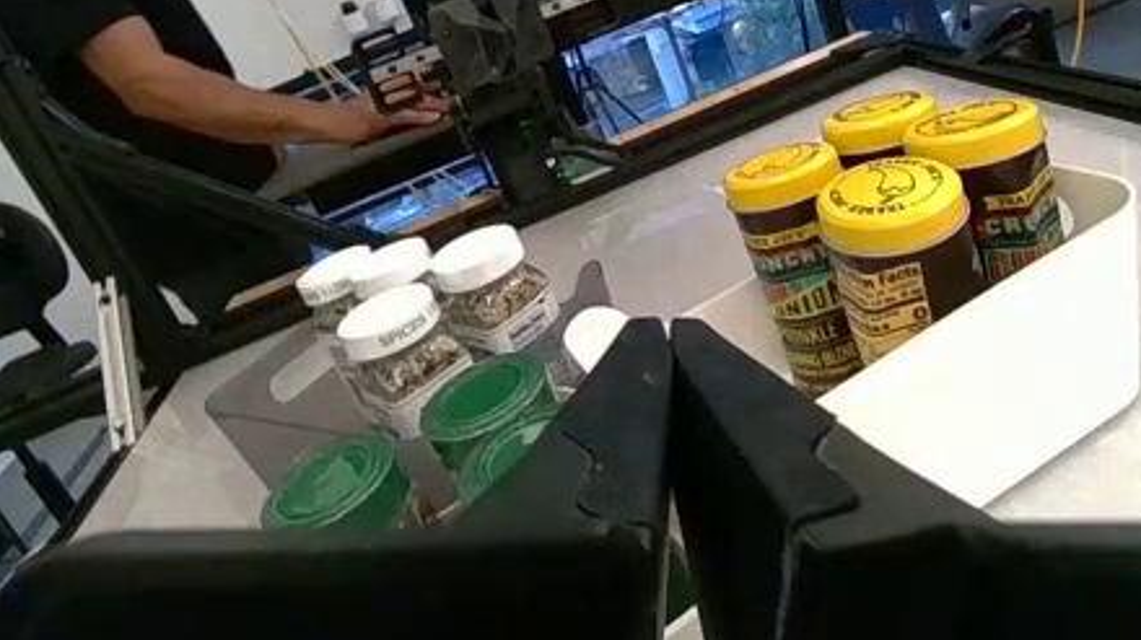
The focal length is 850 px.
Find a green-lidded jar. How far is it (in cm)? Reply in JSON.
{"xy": [501, 392], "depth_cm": 26.5}
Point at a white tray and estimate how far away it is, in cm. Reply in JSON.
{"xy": [1020, 374], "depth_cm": 27.9}
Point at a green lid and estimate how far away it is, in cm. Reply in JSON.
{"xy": [346, 488], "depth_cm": 25.5}
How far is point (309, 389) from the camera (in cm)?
48.7
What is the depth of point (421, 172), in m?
1.106
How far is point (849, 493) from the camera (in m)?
0.062
